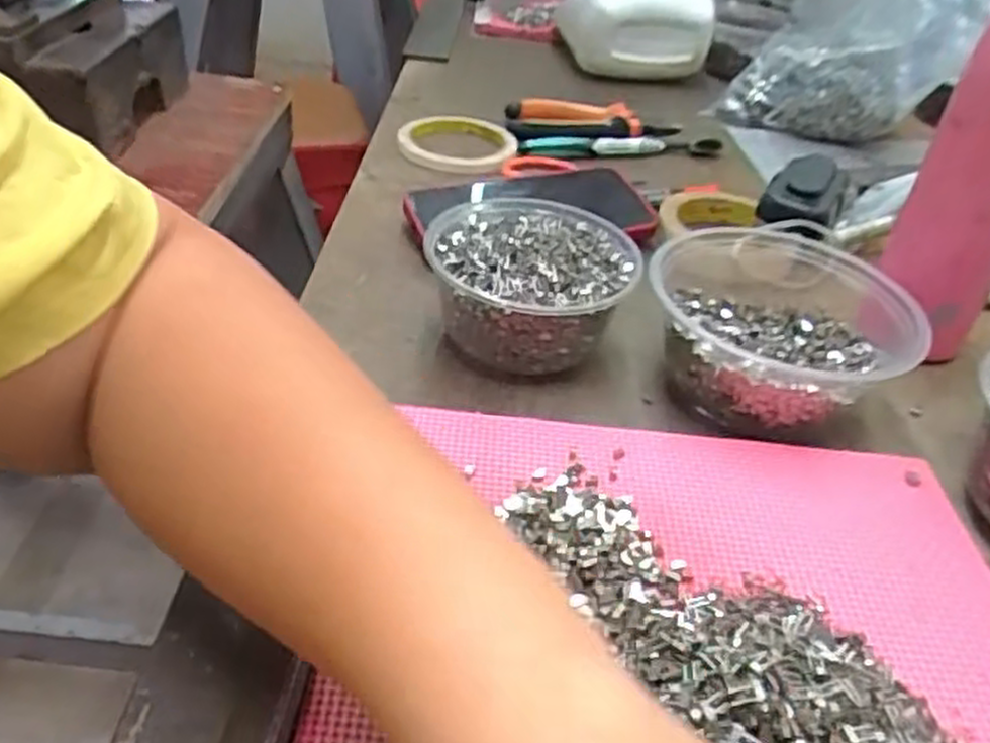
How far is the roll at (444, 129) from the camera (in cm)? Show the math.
Opposite edges: (396, 136), (517, 152)
True size ≈ 10.3 cm
Size in pixels = sqrt((517 - 396)^2 + (152 - 136)^2) = 122 px
Focal length ≈ 800 px
Distance = focal length * true size / size in pixels = 800 * 10.3 / 122 = 67.5 cm
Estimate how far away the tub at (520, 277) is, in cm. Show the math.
Opposite edges: (424, 257), (643, 258)
True size ≈ 12.2 cm
Size in pixels = sqrt((643 - 424)^2 + (258 - 257)^2) = 219 px
Distance = focal length * true size / size in pixels = 800 * 12.2 / 219 = 44.6 cm
